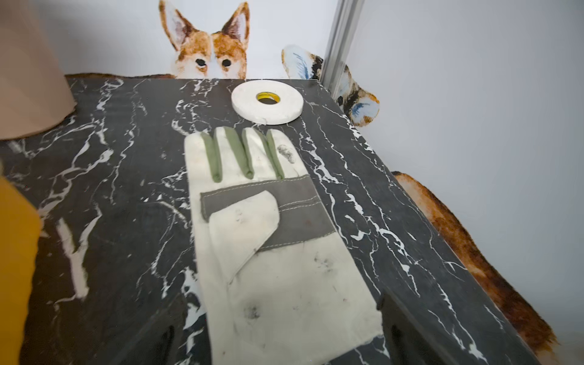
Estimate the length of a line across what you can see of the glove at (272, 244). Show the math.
Real size ≈ 13.3 cm
Opposite edges: (196, 257), (338, 234)
Size in pixels = √((338 − 196)² + (257 − 234)²) = 144 px
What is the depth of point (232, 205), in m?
0.204
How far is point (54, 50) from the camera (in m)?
0.321
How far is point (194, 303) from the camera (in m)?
0.158
